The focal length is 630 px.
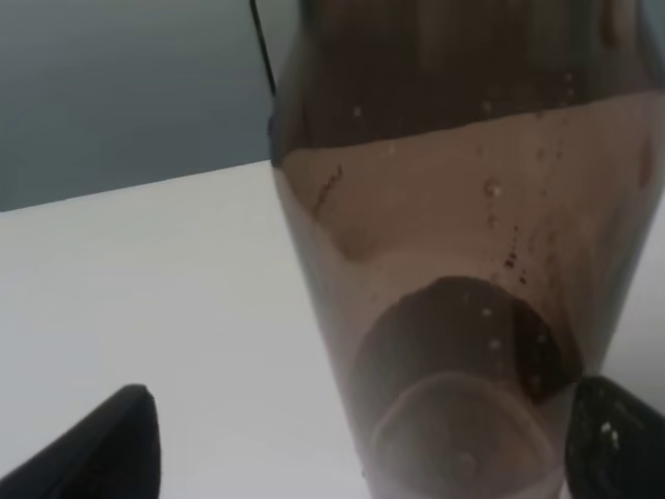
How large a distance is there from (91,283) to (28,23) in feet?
0.87

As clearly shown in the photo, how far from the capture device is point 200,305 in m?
0.29

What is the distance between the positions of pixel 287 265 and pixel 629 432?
0.738 feet

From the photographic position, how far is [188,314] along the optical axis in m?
0.29

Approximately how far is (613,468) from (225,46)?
0.47 meters

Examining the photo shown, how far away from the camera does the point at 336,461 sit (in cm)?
23.2

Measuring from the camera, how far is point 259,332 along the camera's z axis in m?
0.28

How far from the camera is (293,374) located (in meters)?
0.26

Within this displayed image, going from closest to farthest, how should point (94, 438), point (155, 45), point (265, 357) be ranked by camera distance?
point (94, 438) → point (265, 357) → point (155, 45)

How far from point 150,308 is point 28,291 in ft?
0.23

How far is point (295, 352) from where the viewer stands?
0.878ft

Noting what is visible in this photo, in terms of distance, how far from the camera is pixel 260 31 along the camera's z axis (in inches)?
19.70

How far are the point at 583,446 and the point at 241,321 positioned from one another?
7.95 inches

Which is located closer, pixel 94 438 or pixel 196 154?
pixel 94 438

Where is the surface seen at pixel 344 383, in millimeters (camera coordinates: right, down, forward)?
(5, 53, 246)

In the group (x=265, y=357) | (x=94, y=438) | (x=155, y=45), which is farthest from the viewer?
(x=155, y=45)

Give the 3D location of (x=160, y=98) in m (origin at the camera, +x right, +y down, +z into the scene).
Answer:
(-0.142, -0.123, 0.530)

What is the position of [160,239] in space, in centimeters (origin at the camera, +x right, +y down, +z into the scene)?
(-8.9, -0.4, 33.1)

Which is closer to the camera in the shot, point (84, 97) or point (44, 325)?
point (44, 325)

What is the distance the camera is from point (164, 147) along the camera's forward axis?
0.56 m

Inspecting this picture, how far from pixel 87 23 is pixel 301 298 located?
0.32 metres

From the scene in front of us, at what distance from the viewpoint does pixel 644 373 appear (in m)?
0.24

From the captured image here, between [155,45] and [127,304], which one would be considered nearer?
[127,304]
